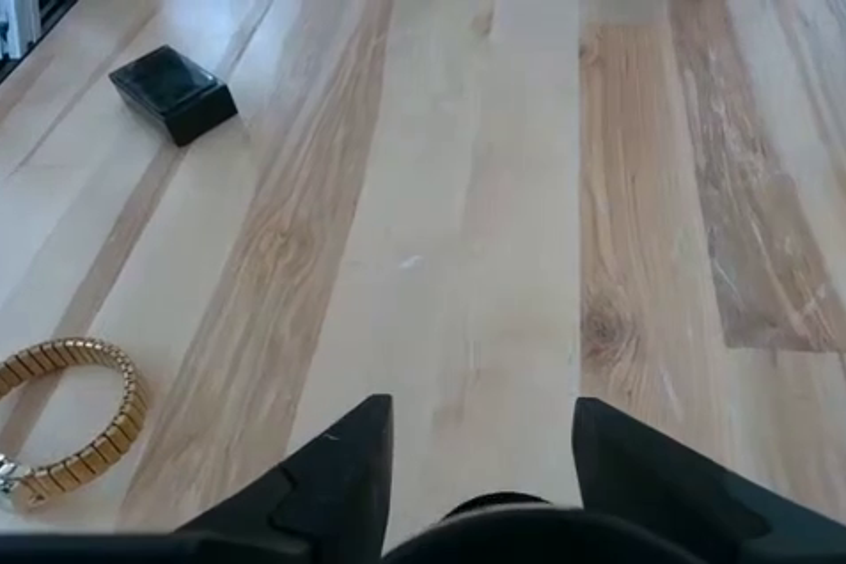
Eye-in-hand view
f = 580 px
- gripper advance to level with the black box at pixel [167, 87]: 0.20 meters
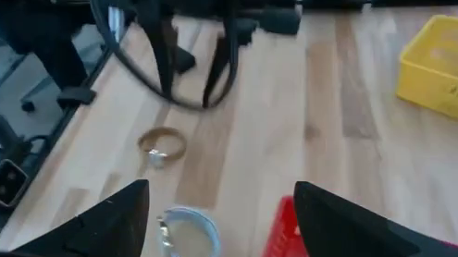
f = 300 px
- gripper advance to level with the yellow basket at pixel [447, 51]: 0.31 meters
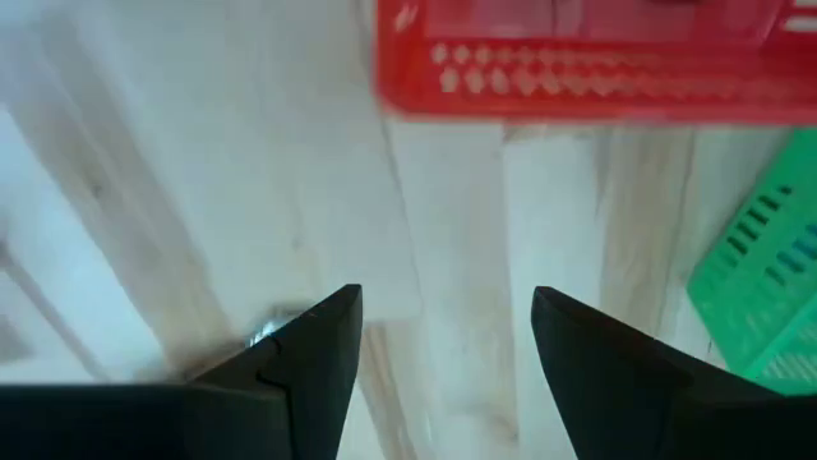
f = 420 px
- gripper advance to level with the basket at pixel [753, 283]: 0.06 meters
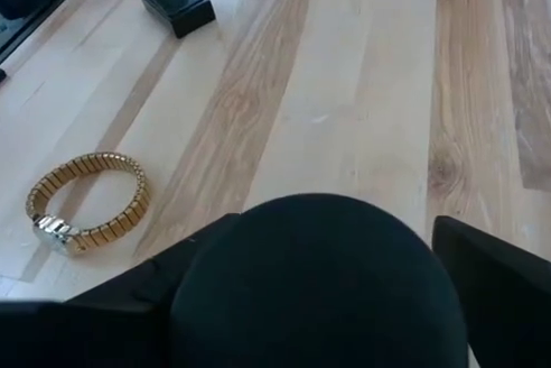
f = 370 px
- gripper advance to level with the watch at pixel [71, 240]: 0.05 meters
